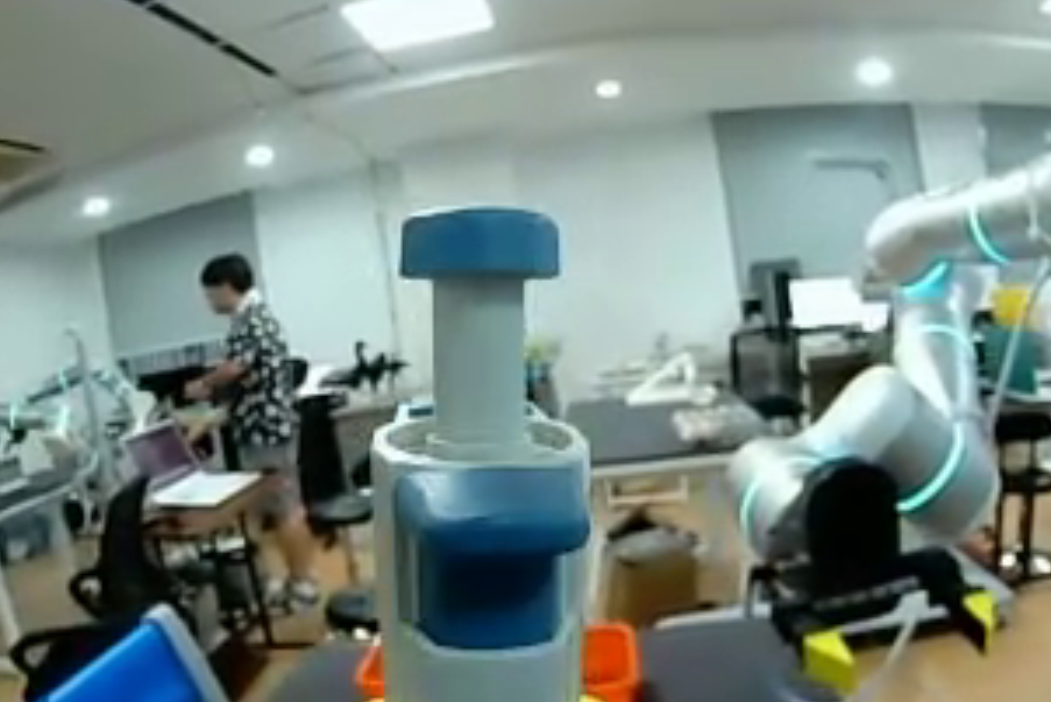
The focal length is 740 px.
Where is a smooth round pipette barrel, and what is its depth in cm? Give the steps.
Pixel: (476, 253)
Opposite edges: (480, 211), (480, 441)
Size in pixels = 441 - 211 = 230 px
Real size ≈ 2.4 cm
Depth = focal length * real size / size in pixels = 740 * 2.4 / 230 = 7.7 cm
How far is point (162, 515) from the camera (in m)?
2.152
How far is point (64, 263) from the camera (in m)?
5.786
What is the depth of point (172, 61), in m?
2.935
